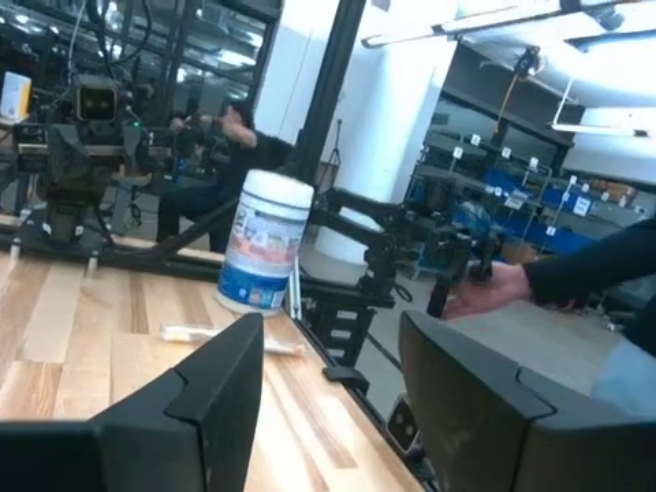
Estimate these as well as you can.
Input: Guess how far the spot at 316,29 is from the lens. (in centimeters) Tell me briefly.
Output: From the lens, the spot at 316,29 is about 451.9 cm away.
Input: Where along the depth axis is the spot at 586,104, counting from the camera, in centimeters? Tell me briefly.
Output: From the viewpoint of this photo, the spot at 586,104 is 531.9 cm away.
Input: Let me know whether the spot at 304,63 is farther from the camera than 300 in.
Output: no
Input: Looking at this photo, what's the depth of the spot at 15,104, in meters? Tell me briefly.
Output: From the viewpoint of this photo, the spot at 15,104 is 2.077 m away.
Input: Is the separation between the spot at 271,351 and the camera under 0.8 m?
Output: yes
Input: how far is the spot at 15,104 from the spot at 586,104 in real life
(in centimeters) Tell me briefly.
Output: The real-world distance between the spot at 586,104 and the spot at 15,104 is approximately 564.9 cm.
